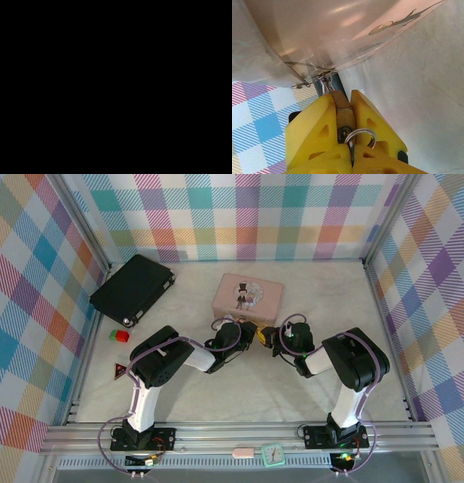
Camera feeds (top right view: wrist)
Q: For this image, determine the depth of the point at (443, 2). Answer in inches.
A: around 3.4 inches
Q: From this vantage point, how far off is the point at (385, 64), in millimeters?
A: around 188 millimeters
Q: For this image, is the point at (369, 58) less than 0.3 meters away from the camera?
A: yes
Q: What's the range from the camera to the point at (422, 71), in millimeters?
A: around 130 millimeters
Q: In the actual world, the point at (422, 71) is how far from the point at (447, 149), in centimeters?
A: around 5.9 centimeters
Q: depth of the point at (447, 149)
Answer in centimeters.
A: around 14.3 centimeters
